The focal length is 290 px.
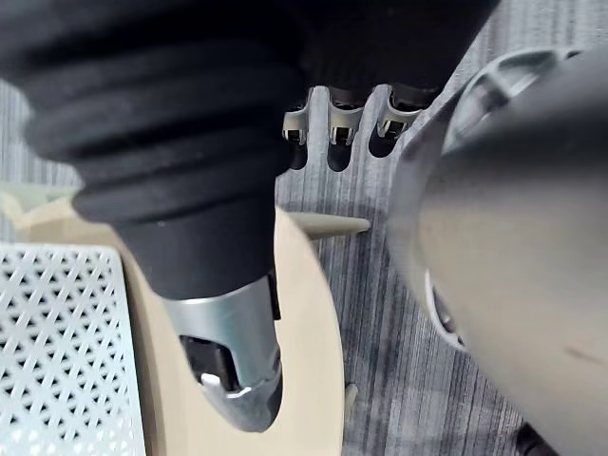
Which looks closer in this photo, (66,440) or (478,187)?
(478,187)

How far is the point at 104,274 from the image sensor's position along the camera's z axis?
0.205m

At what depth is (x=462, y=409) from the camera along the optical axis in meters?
0.517

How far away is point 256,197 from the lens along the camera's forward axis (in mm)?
62

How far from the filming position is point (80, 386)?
0.183 metres

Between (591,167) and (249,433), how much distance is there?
214 mm

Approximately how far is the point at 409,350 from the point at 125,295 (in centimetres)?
50.8

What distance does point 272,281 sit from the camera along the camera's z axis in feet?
0.244

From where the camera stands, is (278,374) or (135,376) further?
(135,376)

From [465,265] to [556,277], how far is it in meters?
0.033

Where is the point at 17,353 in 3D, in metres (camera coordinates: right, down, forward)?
(-0.156, 0.065, 0.159)

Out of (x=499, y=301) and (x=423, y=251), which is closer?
(x=499, y=301)

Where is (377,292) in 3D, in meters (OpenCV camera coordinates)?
(0.161, 0.105, 0.567)

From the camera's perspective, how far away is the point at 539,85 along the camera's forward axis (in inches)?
3.93

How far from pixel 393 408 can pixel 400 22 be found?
644 millimetres

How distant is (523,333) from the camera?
0.089 metres

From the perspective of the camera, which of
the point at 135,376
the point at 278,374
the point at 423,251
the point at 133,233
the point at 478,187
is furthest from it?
the point at 135,376

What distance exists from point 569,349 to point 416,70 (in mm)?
85

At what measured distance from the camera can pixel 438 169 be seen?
0.432 feet

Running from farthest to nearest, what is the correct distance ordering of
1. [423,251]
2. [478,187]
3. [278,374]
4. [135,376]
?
[135,376] → [423,251] → [478,187] → [278,374]

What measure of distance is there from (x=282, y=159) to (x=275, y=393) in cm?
6.4

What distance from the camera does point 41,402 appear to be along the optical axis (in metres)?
0.165

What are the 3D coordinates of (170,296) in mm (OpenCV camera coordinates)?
(-29, 13, 67)
